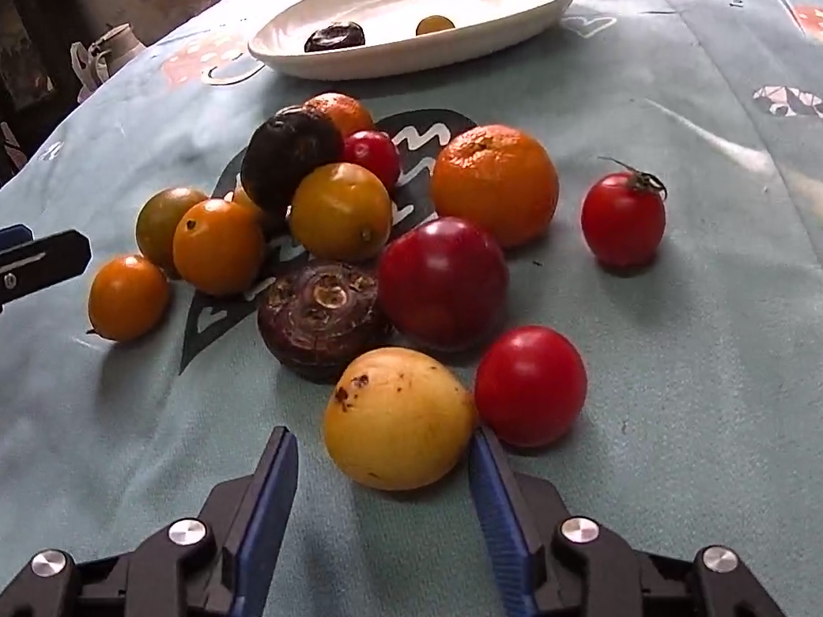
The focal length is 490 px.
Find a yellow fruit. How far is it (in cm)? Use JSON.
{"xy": [398, 418], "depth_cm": 10.7}
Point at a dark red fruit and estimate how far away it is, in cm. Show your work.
Position in the image: (442, 282)
Edges: (377, 276), (506, 291)
Span in pixels = √((506 − 377)² + (291 − 276)²) = 130 px
Real span ≈ 3.8 cm
Depth = focal length × real span / span in pixels = 490 × 3.8 / 130 = 14.3 cm
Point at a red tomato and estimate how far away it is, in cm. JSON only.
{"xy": [530, 385], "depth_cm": 10.9}
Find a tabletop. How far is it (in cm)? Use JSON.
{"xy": [787, 353], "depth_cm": 10.9}
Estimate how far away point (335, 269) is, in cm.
15.9
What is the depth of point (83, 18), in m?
1.181
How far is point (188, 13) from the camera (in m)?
1.174
